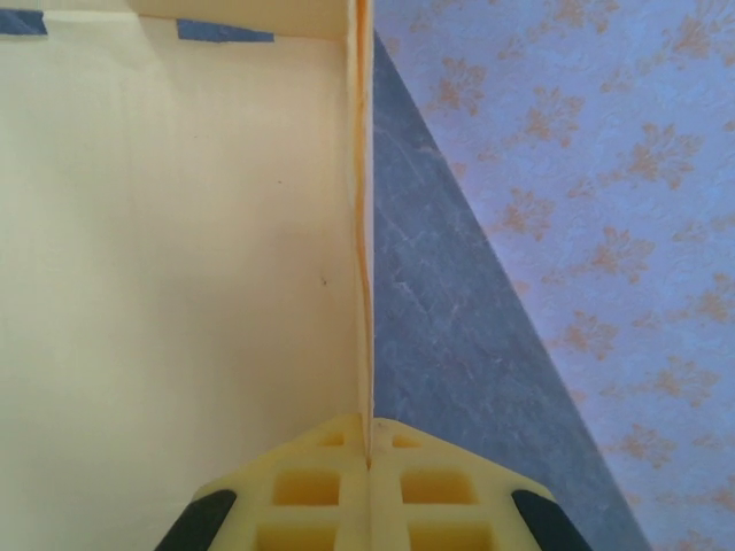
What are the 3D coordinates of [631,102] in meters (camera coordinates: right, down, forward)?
(0.213, -0.139, 0.366)

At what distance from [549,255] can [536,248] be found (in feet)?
0.05

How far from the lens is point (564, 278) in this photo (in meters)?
0.45

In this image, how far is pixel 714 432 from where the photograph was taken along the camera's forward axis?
0.43m

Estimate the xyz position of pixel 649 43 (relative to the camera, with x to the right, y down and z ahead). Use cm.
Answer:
(21.5, -17.7, 34.5)

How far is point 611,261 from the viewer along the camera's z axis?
424 mm

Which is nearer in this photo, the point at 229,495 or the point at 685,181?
the point at 229,495

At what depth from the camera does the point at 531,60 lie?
1.285ft

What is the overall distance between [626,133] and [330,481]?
40.6cm

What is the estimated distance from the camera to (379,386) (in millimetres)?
292

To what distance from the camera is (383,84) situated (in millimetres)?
409

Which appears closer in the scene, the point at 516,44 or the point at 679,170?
the point at 679,170

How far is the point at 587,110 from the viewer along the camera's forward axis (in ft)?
1.26

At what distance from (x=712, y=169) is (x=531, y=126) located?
0.15 m

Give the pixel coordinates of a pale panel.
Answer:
(173, 288)

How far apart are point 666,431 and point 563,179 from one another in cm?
28.5

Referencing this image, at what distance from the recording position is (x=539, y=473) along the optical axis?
1.279 ft

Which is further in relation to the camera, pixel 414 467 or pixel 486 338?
pixel 486 338
